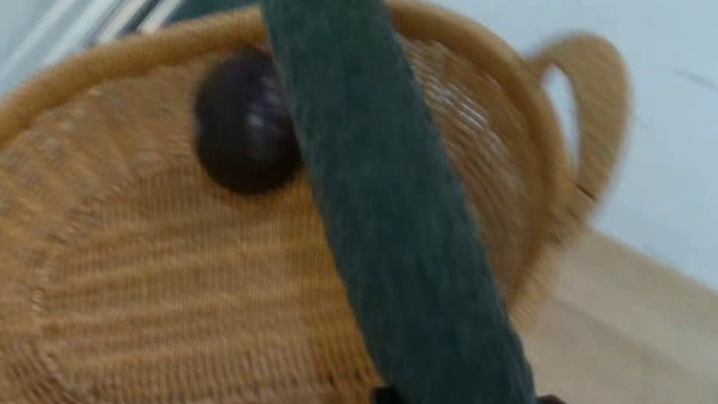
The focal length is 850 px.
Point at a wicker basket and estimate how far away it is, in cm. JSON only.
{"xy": [106, 313], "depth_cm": 51.4}
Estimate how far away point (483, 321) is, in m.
0.170
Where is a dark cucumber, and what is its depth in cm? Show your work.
Location: (443, 342)
Opposite edges: (346, 285), (476, 236)
Apparent size = √((476 − 346)² + (285 − 236)²) = 139 px
Actual size ≈ 3.0 cm
Distance = focal length × actual size / apparent size = 850 × 3.0 / 139 = 18.3 cm
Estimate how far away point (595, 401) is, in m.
0.427
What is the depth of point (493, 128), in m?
0.463
